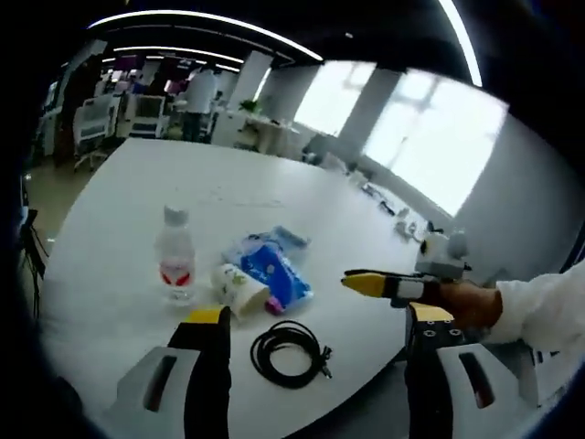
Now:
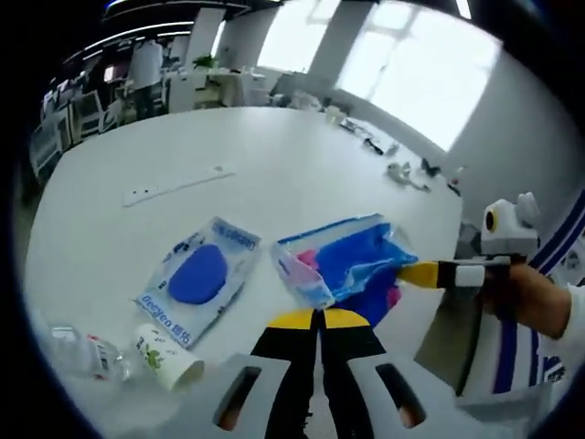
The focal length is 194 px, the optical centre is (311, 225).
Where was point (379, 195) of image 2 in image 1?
[387, 242]
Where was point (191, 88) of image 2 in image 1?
[234, 127]
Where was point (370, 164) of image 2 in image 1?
[383, 221]
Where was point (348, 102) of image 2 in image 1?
[371, 169]
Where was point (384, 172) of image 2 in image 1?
[393, 227]
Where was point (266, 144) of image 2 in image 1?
[307, 192]
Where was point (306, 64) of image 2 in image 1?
[338, 128]
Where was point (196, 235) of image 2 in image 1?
[264, 233]
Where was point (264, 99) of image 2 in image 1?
[298, 154]
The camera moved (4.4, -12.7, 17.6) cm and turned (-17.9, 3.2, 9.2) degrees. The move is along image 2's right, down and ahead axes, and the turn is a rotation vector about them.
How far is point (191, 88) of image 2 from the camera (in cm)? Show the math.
Same point in image 1: (234, 127)
Lens distortion: too large to triangulate
Depth by eye ~ 181.1 cm
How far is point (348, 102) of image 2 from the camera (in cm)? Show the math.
Same point in image 1: (371, 169)
Lens distortion: too large to triangulate
Depth by eye ~ 217.5 cm
